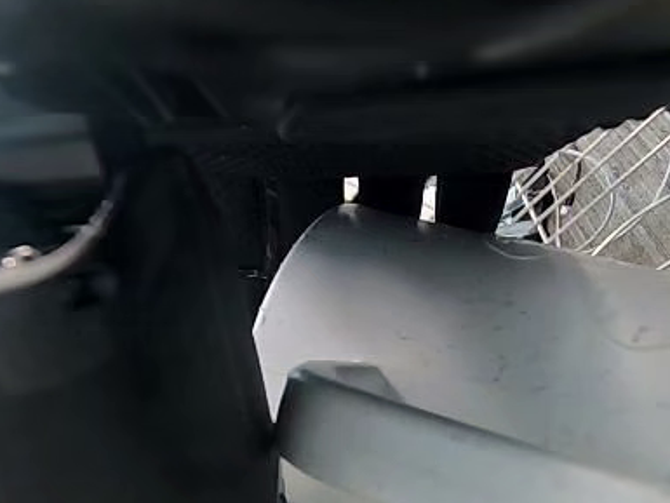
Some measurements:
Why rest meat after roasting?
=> Resting lets the juices settle back through the meat, so it stays moister when cut.
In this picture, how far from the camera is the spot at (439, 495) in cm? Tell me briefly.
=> The spot at (439, 495) lies at roughly 6.5 centimetres from the camera.
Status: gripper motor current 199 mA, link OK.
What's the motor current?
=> The gripper motor current is 199 mA.
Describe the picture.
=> A close-up view shows a smooth, curved grey-white object surrounded by dark, blurry parts, with white wire bars over a greyish surface at the right.
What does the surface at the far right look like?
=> Greyish, with a wood-like grain
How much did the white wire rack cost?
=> I can't tell its price from the photo.
